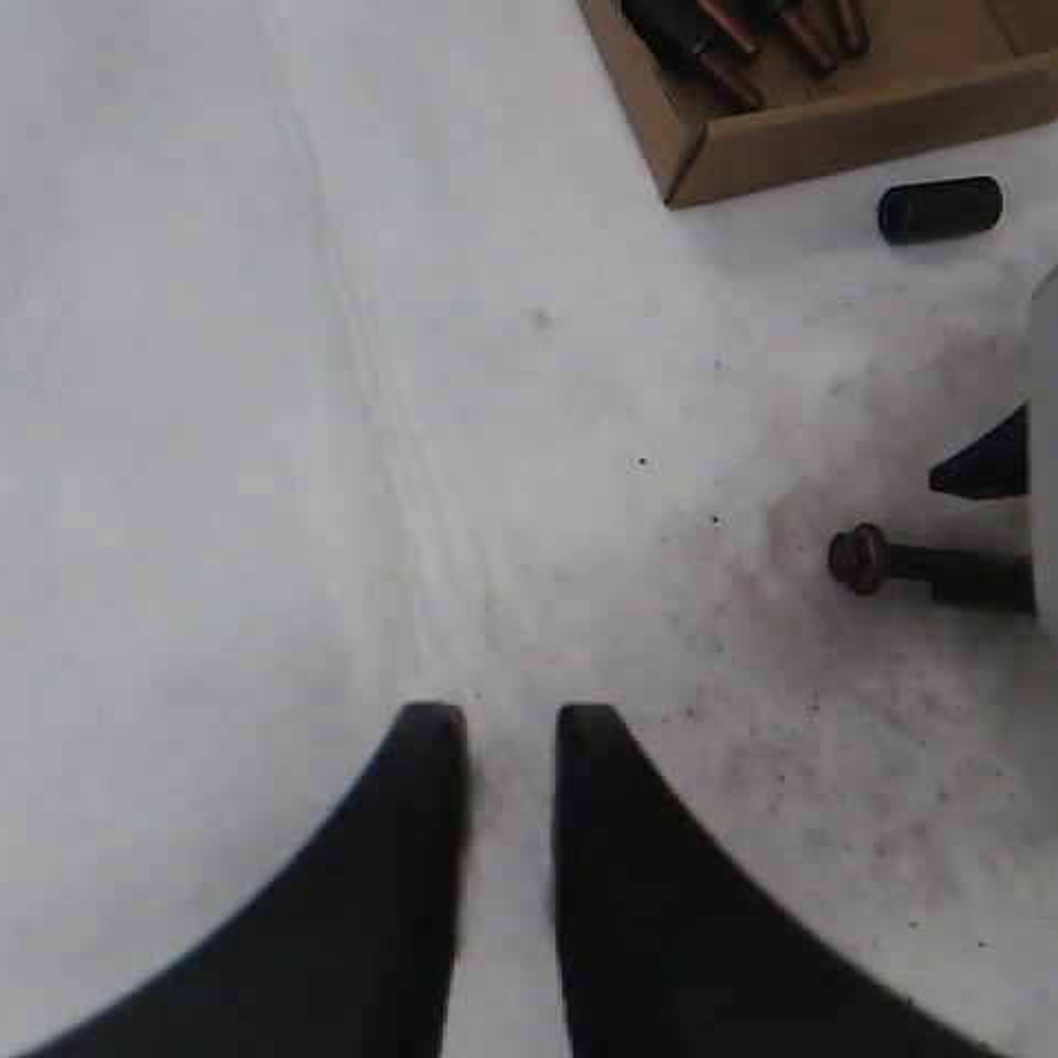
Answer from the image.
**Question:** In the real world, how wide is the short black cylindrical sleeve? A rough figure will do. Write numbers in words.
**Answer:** two centimetres

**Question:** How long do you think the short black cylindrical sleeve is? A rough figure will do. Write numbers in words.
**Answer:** four centimetres

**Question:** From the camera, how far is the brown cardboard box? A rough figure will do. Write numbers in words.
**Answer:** thirty-four centimetres

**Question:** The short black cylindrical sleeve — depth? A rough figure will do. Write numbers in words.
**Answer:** thirty-five centimetres

